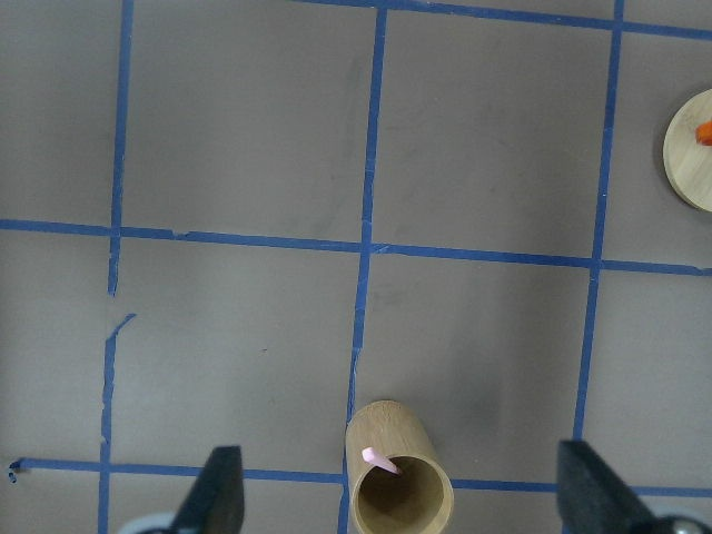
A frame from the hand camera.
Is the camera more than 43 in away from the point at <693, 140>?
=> no
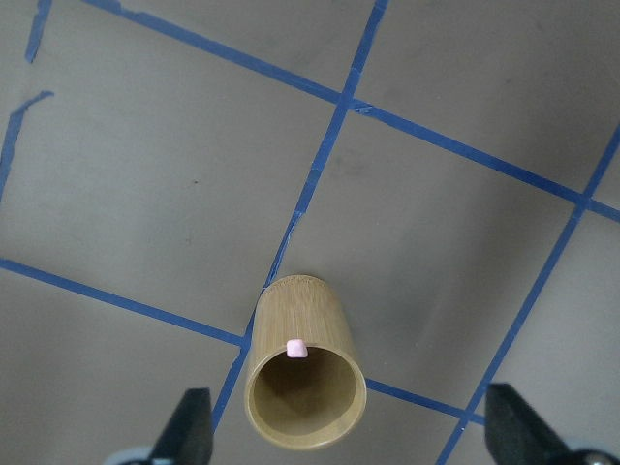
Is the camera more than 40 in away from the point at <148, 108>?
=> no
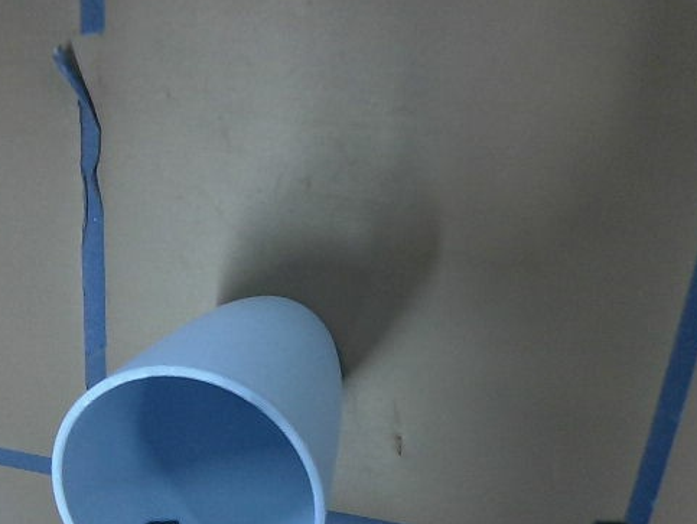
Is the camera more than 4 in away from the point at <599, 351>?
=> yes
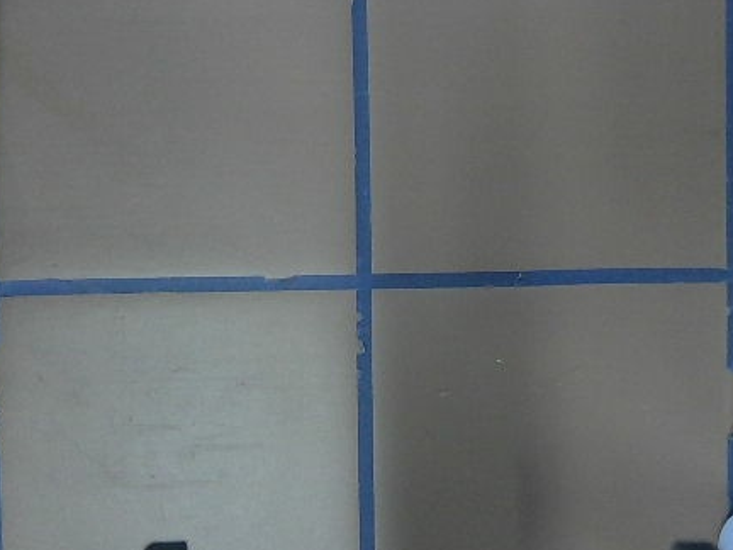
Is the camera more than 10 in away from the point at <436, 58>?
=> yes
